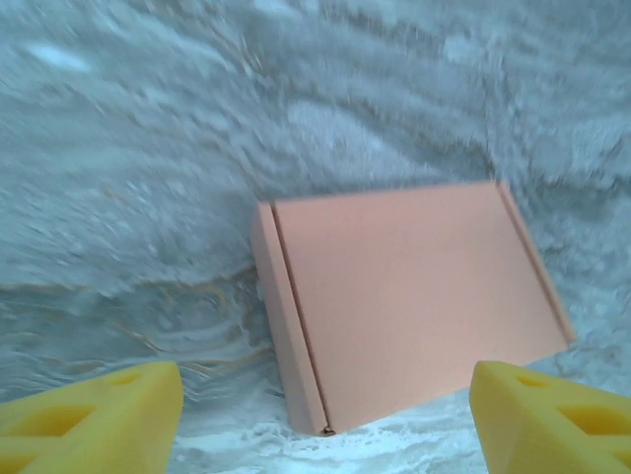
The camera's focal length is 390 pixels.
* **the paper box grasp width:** 10.0 centimetres
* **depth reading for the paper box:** 18.3 centimetres
